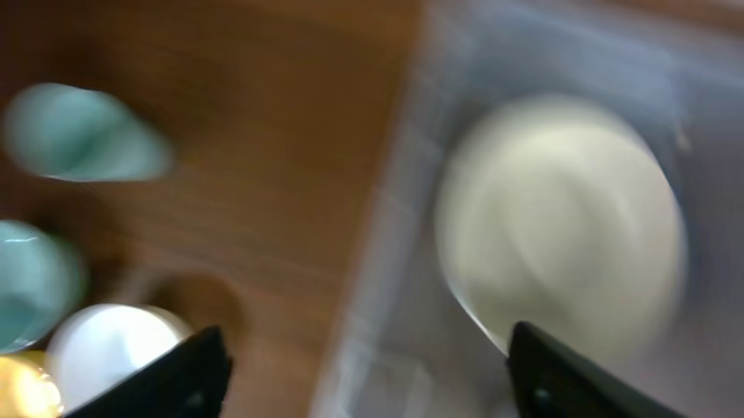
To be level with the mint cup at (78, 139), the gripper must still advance 0.276 meters.
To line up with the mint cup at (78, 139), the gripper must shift left.
